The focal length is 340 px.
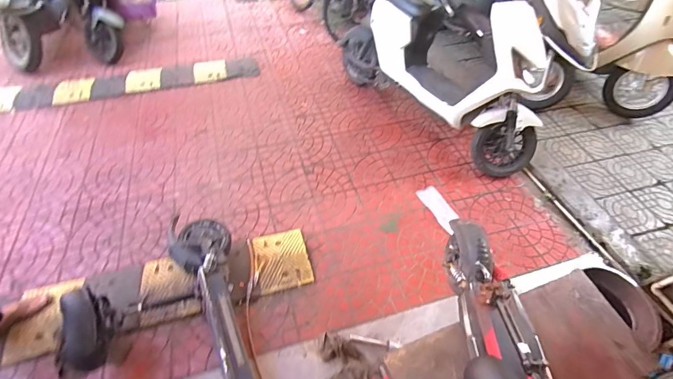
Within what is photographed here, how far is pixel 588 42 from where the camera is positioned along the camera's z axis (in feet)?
6.589

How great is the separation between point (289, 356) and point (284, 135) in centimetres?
136.6

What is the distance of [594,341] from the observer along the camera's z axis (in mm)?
1107

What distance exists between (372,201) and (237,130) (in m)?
1.045

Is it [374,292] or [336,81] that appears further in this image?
[336,81]

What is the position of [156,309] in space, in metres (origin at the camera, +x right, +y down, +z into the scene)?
(-0.751, 0.500, 1.409)

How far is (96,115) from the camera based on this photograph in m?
2.367

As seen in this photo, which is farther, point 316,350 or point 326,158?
point 326,158

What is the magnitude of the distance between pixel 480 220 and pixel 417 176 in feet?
1.429

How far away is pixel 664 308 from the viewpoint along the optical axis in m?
1.440

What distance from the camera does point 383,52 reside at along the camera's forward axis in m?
2.248

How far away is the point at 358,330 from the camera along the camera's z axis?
4.597ft

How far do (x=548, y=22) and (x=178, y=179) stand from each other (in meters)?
2.397

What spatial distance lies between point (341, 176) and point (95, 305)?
1301 millimetres

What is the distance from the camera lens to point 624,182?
1.936m

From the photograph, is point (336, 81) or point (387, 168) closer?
point (387, 168)

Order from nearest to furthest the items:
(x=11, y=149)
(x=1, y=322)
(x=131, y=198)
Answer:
(x=1, y=322)
(x=131, y=198)
(x=11, y=149)

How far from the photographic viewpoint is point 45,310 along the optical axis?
140.2 cm

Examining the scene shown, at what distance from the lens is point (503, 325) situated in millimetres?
985

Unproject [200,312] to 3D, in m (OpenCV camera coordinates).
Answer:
(-0.580, 0.522, 1.437)

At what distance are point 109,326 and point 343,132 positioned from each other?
1.622m

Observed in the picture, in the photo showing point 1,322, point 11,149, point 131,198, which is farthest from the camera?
point 11,149

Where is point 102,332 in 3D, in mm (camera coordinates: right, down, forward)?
(-855, 521, 1236)
